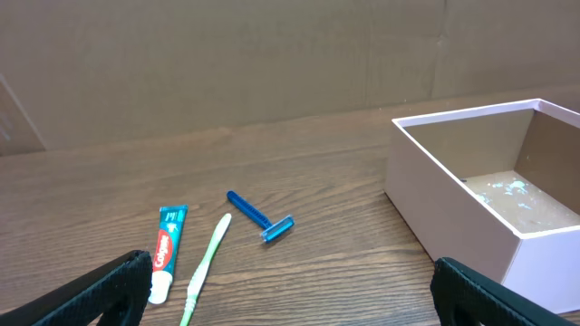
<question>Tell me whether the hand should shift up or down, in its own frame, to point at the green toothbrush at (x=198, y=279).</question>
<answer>Down</answer>
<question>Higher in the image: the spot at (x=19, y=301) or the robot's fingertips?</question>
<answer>The robot's fingertips</answer>
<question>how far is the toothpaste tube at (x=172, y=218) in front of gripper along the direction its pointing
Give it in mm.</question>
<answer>About 221 millimetres</answer>
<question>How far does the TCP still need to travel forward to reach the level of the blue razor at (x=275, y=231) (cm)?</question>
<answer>About 18.9 centimetres</answer>
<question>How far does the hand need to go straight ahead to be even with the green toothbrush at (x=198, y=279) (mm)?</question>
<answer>About 138 millimetres</answer>
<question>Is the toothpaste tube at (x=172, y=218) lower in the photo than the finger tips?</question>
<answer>No</answer>
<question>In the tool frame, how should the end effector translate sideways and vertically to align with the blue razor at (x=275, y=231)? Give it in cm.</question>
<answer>1.7 centimetres to the left; 13.8 centimetres down</answer>
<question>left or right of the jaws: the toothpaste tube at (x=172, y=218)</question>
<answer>Left</answer>
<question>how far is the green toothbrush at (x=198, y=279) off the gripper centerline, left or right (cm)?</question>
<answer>9.1 centimetres to the left</answer>
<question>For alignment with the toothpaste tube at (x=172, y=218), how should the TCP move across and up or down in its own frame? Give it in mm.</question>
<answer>144 millimetres to the left; 146 millimetres down</answer>
